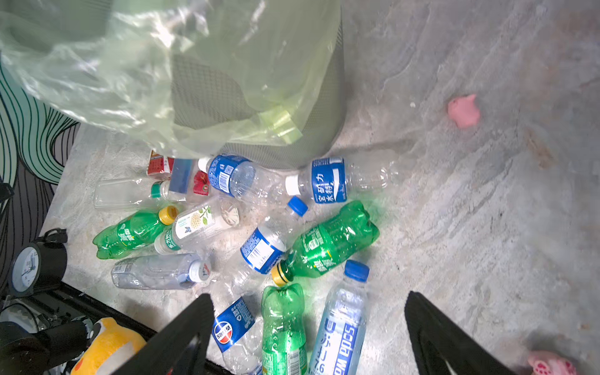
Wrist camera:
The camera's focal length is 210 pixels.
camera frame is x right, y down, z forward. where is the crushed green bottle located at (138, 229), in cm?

(-30.0, 7.5, 37.2)

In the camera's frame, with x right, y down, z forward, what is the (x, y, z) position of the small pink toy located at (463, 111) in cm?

(21.7, -9.6, 29.6)

